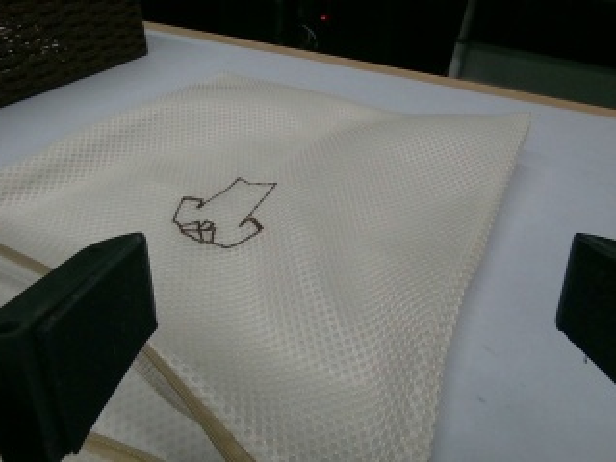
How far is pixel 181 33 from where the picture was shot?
0.544 m

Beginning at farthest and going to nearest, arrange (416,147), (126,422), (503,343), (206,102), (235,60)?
(235,60), (206,102), (416,147), (503,343), (126,422)

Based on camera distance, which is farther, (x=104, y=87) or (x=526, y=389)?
(x=104, y=87)

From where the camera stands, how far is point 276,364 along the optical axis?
0.175 meters

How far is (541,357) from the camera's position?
186mm

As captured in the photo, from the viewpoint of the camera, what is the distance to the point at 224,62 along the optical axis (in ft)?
1.539

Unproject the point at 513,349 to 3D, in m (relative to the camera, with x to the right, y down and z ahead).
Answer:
(0.094, 0.054, 0.188)

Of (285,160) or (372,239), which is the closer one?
(372,239)

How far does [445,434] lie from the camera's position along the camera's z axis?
15.9cm

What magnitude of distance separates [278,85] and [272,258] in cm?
21.8

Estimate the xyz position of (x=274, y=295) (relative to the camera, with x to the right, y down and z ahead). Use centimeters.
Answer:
(-1.6, 3.1, 20.4)

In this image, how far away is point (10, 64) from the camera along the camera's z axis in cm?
35.8

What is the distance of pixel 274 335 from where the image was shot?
18.6 centimetres

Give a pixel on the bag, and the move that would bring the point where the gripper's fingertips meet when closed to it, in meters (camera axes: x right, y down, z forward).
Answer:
(324, 260), offset (-0.003, 0.009, 0.107)

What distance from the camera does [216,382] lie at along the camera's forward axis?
6.53 inches

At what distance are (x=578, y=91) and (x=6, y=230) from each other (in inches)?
64.66

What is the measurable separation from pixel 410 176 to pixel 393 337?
12.5 cm
